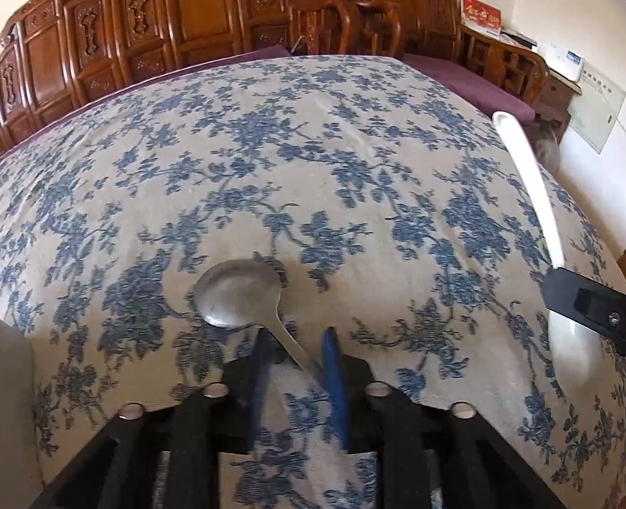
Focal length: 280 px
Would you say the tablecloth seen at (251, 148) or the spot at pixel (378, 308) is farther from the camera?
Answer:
tablecloth seen at (251, 148)
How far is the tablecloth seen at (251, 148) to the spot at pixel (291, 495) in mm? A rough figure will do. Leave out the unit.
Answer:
241
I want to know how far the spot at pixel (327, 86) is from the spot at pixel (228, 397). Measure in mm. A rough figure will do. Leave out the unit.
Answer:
367
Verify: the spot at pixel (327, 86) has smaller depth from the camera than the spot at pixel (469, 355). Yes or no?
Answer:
no
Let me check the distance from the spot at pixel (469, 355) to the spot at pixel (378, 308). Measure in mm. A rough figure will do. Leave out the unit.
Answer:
57
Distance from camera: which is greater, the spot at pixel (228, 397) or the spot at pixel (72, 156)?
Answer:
spot at pixel (72, 156)
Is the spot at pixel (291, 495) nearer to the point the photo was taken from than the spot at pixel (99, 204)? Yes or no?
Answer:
yes
